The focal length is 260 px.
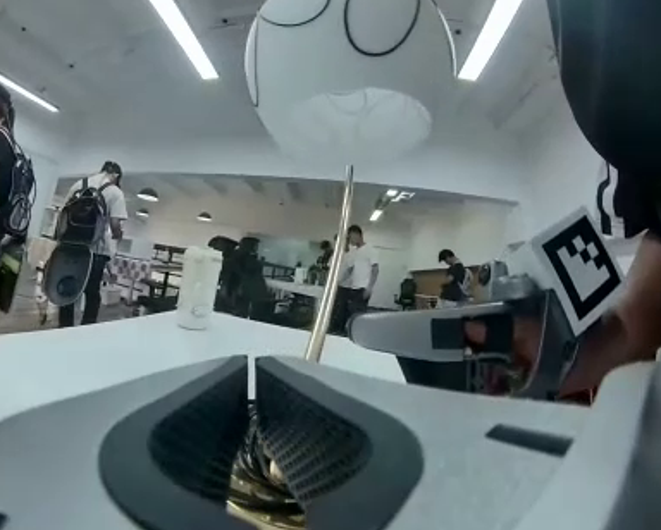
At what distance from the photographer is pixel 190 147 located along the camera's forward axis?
3.334 metres

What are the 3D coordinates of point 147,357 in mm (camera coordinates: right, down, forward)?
(-299, 169, 360)

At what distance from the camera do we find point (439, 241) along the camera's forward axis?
178.60 inches

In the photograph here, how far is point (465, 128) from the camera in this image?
3319 millimetres

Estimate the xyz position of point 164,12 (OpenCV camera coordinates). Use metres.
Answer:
(-1.123, -1.930, 1.142)

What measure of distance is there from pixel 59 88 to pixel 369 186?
221.26 inches

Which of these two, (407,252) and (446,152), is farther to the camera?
(407,252)

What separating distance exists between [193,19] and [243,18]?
23.80 inches

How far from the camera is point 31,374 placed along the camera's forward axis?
0.172 m

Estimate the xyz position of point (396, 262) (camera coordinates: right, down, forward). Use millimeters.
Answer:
(1141, -36, 4604)

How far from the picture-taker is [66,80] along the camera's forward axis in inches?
85.48

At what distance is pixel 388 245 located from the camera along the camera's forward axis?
462.7 centimetres

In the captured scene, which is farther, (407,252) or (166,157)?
(407,252)

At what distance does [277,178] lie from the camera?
330.4 centimetres

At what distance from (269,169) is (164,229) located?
269.3cm

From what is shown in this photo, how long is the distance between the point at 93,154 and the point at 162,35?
9.665ft

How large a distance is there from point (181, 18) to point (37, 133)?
411.5 centimetres

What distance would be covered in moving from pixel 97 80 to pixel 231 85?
2.415 meters

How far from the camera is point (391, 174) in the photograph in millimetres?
3274

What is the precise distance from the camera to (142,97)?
3.028 m

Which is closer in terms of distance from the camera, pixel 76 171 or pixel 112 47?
pixel 112 47
